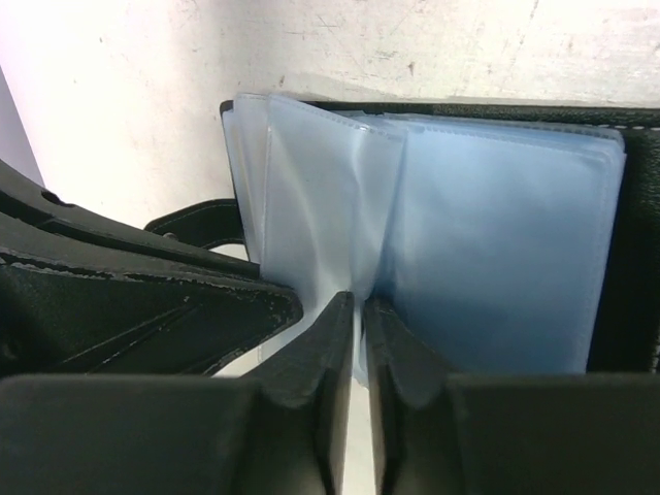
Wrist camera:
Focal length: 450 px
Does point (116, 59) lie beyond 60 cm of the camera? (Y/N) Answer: N.
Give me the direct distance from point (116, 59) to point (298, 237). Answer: About 17.2 cm.
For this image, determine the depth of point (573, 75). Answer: About 8.3 cm.
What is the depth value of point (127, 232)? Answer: About 14.4 cm.
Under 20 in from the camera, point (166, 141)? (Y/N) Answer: Y.
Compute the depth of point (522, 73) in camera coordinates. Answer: About 9.0 cm.
